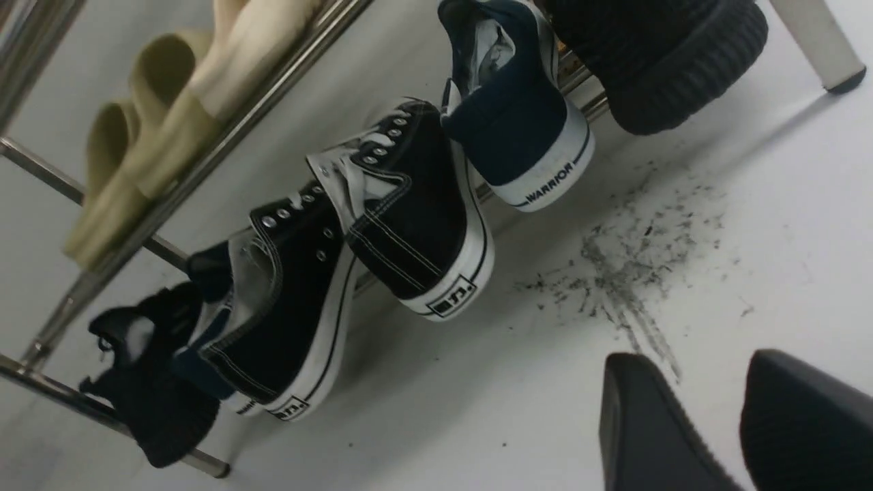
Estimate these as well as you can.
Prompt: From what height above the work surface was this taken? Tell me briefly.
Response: The camera is at 0.257 m.

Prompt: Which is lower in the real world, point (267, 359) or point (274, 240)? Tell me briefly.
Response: Point (267, 359) is lower.

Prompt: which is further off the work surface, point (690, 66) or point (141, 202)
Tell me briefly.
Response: It's point (141, 202).

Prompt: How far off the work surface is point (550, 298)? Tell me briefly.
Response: Its height is 0.000 m.

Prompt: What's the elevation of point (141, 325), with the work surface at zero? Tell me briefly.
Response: Its height is 0.160 m.

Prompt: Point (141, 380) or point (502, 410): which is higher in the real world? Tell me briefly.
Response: It's point (141, 380).

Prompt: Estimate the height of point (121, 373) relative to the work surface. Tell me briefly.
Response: Its height is 0.153 m.

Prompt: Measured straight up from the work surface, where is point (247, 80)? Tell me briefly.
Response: Its height is 0.233 m.

